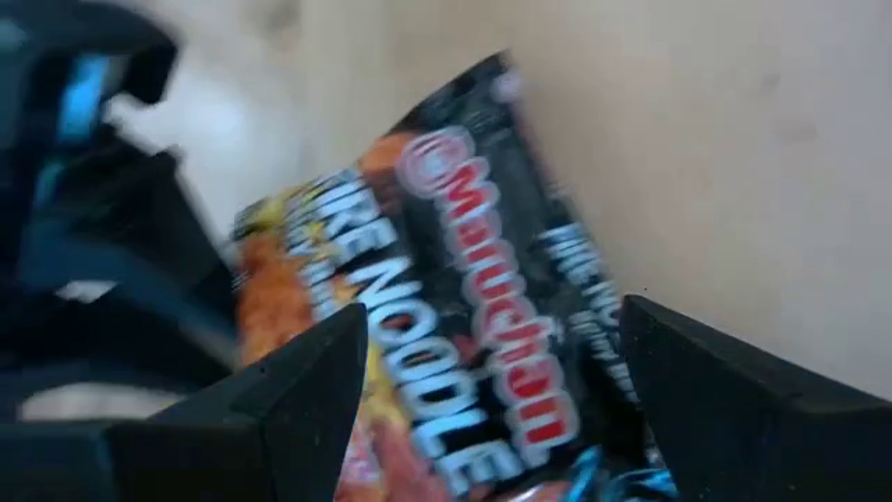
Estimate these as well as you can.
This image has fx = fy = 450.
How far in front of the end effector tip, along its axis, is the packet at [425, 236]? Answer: 3.0 cm.
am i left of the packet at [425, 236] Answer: No.
